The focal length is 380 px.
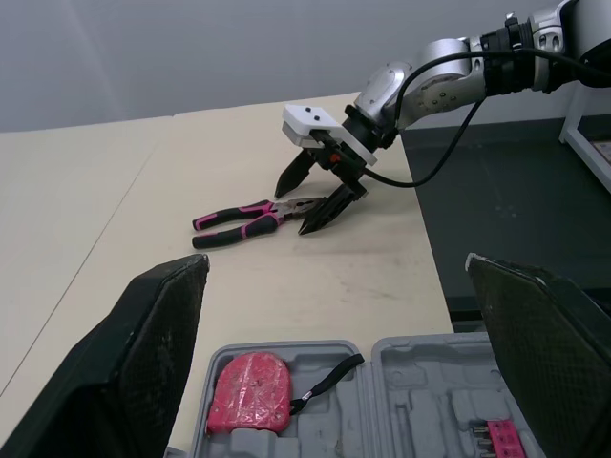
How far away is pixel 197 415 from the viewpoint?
268 mm

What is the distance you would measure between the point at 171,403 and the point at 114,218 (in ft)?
1.56

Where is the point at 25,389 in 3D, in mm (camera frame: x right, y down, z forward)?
(-250, 141, 325)

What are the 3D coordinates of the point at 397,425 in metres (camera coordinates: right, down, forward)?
(0.058, 0.131, 0.251)

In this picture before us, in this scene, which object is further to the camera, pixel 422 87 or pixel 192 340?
pixel 422 87

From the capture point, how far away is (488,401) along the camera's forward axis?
25.4 cm

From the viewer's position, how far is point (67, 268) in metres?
0.43

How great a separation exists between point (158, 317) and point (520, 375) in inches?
2.93

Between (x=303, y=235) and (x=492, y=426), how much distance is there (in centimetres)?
24.6

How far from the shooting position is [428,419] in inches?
9.84

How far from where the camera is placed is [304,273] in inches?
14.87

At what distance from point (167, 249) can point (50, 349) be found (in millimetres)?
146

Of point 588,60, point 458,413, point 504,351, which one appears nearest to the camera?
point 504,351

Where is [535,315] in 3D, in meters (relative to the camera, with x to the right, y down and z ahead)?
(0.044, 0.017, 0.074)

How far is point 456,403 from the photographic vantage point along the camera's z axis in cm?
25.7

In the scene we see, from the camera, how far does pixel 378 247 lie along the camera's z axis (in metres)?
0.39

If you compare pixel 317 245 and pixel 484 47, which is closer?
pixel 484 47

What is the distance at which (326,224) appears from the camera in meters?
0.42

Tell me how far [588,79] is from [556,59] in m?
0.03

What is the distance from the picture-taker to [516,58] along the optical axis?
322mm

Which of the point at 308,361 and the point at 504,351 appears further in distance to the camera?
the point at 308,361

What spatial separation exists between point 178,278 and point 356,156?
32.1cm

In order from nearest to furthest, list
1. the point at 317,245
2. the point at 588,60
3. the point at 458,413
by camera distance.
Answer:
the point at 458,413 < the point at 588,60 < the point at 317,245
